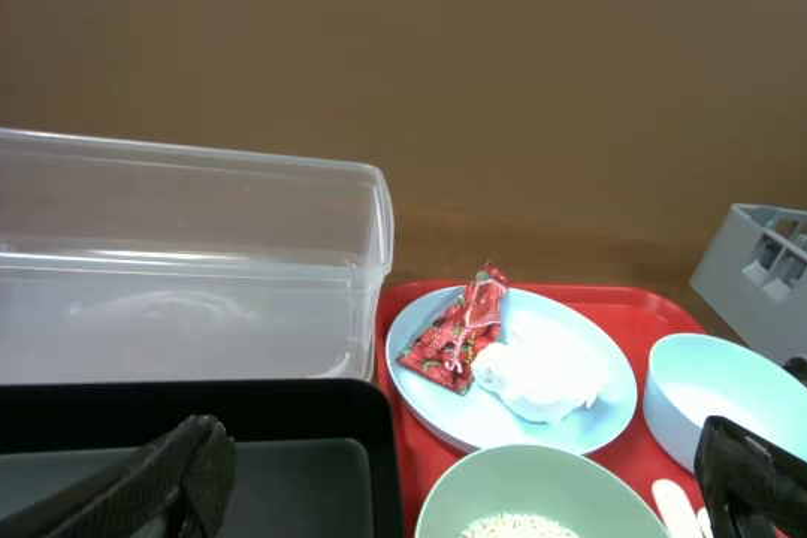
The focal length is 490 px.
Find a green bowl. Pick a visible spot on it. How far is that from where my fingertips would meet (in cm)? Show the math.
Where the fingertips would meet: at (460, 442), depth ≈ 9.5 cm
Green bowl: at (522, 478), depth ≈ 25.4 cm
Forward = object depth − fingertip depth = 25.4 − 9.5 = 15.9 cm
Right of the fingertips ≈ 3.1 cm
Down from the fingertips ≈ 7.6 cm
Total distance = √(forward² + right² + down²) = √(15.9² + 3.1² + 7.6²) = 17.9 cm
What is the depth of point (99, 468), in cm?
25.0
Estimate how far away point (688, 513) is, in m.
0.28
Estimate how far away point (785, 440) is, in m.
0.33
